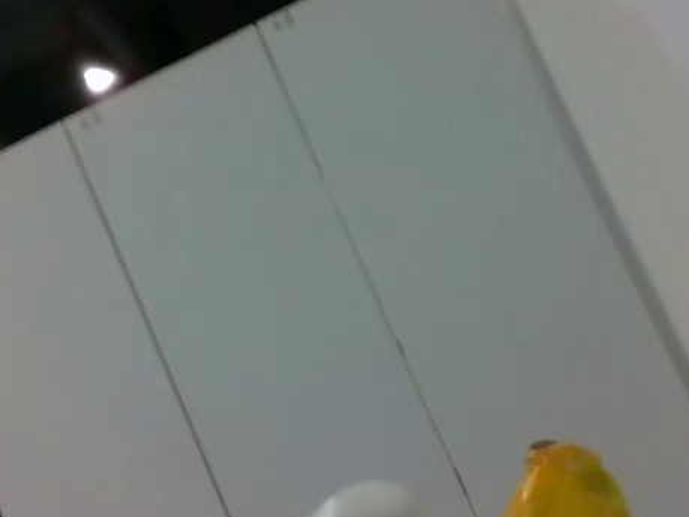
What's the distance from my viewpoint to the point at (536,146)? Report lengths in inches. about 55.1 inches
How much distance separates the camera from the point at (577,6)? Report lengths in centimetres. about 115.6 centimetres
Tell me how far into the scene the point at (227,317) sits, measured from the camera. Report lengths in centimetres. about 148.2 centimetres
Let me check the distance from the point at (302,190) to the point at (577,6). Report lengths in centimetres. about 51.9 centimetres
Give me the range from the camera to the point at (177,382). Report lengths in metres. about 1.488 metres
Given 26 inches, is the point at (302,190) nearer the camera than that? no
